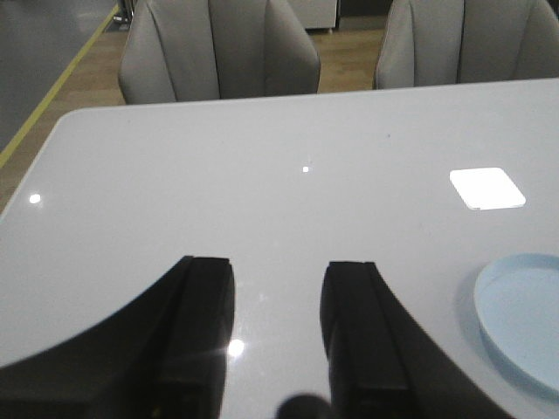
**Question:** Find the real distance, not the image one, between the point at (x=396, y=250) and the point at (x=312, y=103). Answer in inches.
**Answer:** Somewhere around 16.3 in.

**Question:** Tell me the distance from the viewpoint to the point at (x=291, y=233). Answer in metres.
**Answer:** Approximately 0.588 m.

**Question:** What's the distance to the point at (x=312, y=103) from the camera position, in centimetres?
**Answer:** I'd say 87.2 cm.

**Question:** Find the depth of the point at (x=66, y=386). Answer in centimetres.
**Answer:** It's roughly 6.1 cm from the lens.

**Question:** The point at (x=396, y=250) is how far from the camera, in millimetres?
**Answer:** The point at (x=396, y=250) sits about 559 mm away.

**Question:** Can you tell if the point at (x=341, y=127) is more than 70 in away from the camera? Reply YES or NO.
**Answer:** NO

